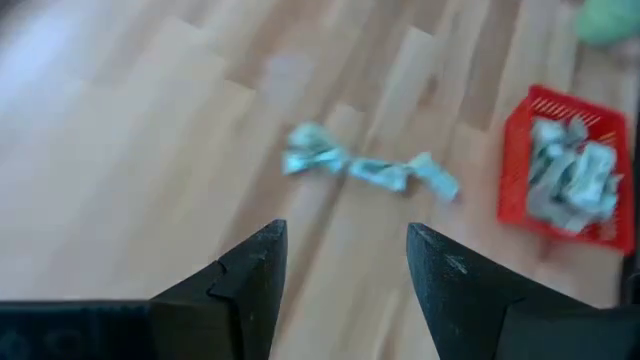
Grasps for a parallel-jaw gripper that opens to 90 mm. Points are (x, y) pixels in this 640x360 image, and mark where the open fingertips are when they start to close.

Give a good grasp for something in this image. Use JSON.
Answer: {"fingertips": [[423, 199], [450, 162]]}

